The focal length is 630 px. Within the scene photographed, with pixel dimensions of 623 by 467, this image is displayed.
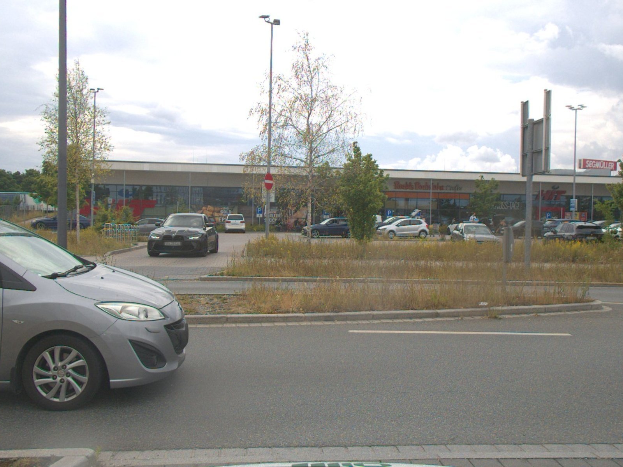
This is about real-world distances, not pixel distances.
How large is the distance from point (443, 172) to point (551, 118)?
52.2 meters

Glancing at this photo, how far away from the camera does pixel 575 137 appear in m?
51.7

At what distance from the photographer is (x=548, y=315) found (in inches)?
390

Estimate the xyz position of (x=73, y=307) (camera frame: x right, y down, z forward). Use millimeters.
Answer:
(-1921, 570, 5066)

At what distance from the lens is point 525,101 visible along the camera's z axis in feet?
59.6

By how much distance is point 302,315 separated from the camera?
8982 mm

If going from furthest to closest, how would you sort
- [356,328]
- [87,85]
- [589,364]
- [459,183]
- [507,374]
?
[459,183]
[87,85]
[356,328]
[589,364]
[507,374]

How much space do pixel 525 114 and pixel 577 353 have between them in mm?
12107

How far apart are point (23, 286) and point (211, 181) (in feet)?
209

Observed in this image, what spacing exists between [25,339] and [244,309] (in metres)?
4.63

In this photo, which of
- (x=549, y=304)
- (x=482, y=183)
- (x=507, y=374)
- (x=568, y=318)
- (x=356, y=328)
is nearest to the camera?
(x=507, y=374)

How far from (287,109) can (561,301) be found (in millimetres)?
15814

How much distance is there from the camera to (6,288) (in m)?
5.05

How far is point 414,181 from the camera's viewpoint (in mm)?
71986

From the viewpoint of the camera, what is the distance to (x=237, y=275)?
50.5 feet

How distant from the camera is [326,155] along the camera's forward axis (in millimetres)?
24297

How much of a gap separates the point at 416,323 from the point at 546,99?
985cm

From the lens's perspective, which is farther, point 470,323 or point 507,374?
point 470,323

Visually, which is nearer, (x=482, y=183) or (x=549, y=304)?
(x=549, y=304)

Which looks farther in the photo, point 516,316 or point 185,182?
point 185,182

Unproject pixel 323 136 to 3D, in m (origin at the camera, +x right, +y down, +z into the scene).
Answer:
(0.43, -3.42, 23.18)

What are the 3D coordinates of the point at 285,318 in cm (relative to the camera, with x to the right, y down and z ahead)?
(-38, 115, 892)

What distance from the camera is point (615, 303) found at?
11544 millimetres
